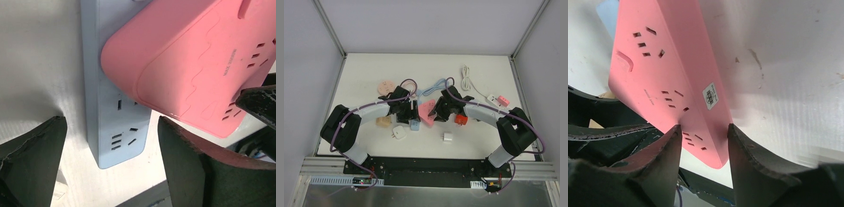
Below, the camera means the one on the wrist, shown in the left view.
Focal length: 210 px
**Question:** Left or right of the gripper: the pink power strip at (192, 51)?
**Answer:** right

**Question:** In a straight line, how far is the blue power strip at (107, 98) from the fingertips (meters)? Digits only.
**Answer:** 0.035

